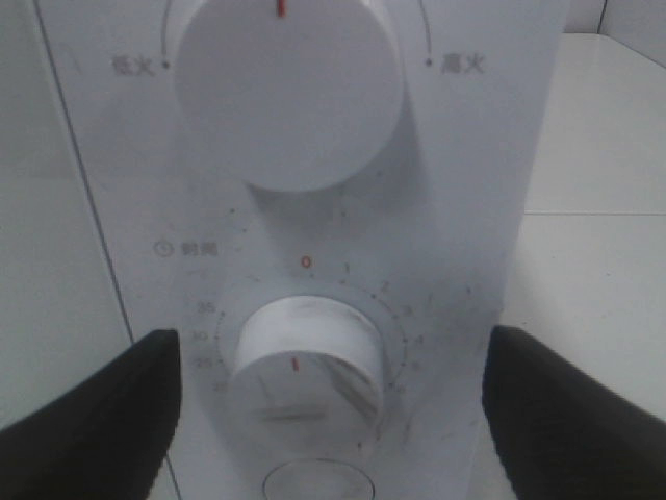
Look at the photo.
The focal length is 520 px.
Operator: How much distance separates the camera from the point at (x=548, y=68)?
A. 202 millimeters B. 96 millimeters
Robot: B.
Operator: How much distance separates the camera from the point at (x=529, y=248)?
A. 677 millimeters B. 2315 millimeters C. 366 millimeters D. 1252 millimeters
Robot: C.
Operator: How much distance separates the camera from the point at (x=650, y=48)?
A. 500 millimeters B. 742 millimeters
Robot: B.
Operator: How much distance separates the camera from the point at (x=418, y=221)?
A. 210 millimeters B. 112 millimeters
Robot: B.
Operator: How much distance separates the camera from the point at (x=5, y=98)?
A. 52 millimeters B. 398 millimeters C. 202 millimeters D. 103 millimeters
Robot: D.
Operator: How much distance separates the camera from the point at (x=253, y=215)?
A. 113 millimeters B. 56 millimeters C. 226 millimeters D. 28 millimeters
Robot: A.
